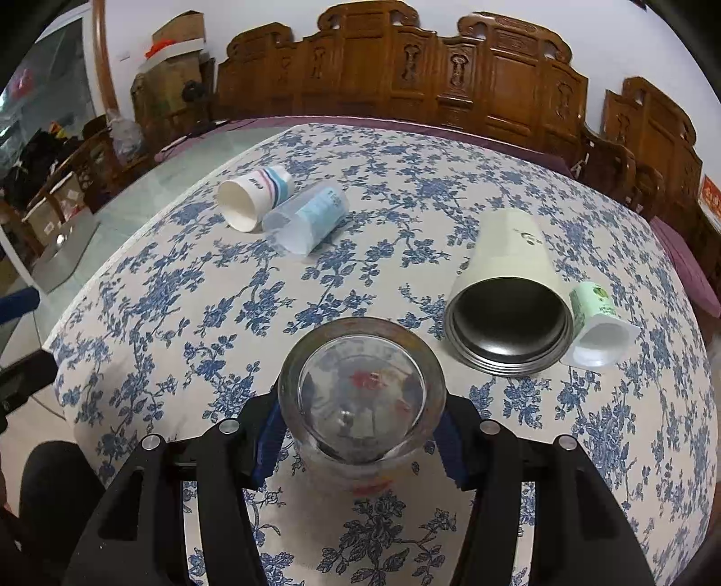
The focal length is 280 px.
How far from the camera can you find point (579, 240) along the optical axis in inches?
12.05

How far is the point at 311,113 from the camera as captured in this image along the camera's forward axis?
120.8cm

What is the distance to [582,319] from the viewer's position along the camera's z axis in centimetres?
16.9

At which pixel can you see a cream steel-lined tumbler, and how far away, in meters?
[509,293], 0.174 meters

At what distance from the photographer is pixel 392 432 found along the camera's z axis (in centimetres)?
7.2

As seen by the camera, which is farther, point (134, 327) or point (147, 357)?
point (134, 327)

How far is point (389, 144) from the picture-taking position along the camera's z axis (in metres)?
0.502

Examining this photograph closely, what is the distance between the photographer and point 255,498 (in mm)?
137

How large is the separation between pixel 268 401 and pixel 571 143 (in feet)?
4.538

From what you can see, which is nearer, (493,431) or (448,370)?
(493,431)

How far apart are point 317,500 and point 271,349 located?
0.393 feet

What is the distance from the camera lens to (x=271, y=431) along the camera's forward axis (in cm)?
8.0

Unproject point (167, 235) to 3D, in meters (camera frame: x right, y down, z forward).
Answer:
(-0.280, -0.100, 0.328)

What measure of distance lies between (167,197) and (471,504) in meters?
0.639

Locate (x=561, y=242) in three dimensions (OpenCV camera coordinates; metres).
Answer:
(0.271, -0.082, 0.294)

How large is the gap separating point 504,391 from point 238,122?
1.769 m

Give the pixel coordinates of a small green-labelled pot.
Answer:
(600, 325)

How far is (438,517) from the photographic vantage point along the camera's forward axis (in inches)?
5.08

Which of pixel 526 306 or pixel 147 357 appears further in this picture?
pixel 147 357
